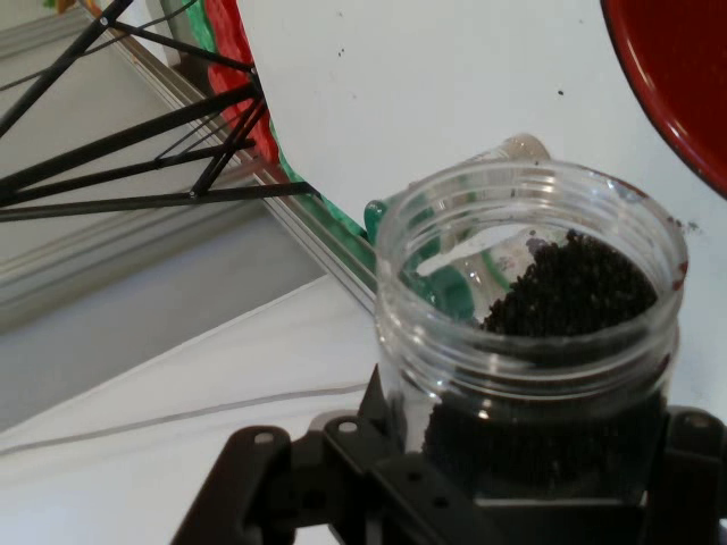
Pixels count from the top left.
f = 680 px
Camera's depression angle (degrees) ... 15
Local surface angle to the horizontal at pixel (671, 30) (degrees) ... 89
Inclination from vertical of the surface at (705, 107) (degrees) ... 1
